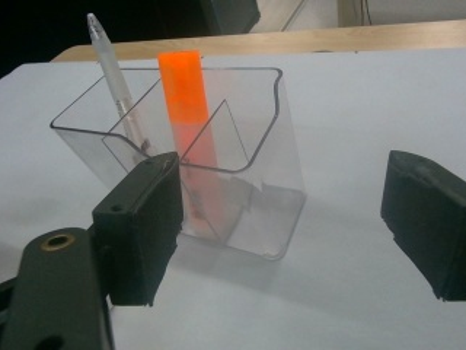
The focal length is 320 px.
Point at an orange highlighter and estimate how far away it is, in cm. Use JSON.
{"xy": [179, 63], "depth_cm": 17.0}
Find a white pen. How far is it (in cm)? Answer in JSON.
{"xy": [101, 43], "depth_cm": 19.7}
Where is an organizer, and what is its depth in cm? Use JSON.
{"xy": [242, 181], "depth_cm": 14.6}
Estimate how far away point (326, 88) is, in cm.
31.8
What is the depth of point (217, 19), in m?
1.586
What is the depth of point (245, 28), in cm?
190.8
